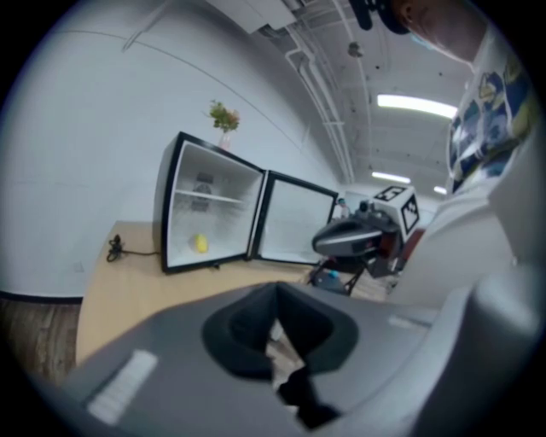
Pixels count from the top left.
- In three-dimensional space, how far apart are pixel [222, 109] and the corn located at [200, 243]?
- approximately 64.7 cm
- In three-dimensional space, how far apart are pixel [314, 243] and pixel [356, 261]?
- approximately 10.3 cm
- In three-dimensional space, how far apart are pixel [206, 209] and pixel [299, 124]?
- approximately 217.8 cm
